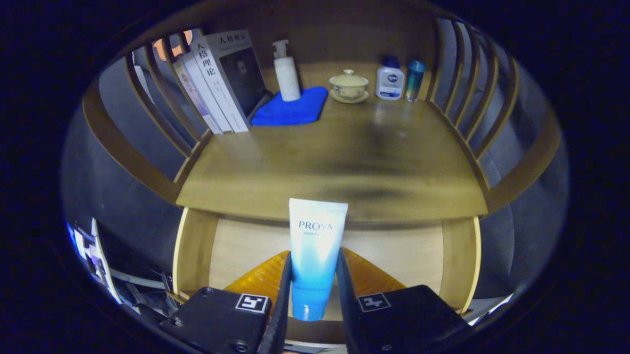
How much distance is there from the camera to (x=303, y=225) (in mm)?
122

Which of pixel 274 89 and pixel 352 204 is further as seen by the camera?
pixel 274 89

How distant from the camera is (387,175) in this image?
0.712 ft

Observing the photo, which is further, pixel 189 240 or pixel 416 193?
pixel 189 240

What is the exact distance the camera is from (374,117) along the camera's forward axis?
30.2 cm

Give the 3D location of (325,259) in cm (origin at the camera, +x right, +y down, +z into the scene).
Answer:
(0.8, 7.3, 11.9)

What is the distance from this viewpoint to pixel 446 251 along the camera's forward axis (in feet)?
0.740

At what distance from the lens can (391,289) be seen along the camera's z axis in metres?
0.068

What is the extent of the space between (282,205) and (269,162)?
0.087 metres

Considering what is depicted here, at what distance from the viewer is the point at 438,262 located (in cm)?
22.3

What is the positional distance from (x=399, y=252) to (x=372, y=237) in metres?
0.066

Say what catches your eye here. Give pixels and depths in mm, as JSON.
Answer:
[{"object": "saucer", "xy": [349, 100], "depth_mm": 322}, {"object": "blue cloth", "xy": [291, 110], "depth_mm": 310}, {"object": "white-blue bottle", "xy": [389, 79], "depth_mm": 289}, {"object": "white pump bottle", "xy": [287, 73], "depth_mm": 296}, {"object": "wooden countertop", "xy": [301, 166], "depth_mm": 244}, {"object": "open drawer", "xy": [195, 251], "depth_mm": 237}]

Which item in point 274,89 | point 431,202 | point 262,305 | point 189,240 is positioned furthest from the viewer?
point 274,89

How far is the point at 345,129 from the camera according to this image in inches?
11.25

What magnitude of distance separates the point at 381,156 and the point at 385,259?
0.679ft

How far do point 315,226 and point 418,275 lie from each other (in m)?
0.269

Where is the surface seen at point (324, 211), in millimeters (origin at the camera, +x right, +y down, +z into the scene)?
(7, 29, 123)

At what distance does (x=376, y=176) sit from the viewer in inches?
8.61
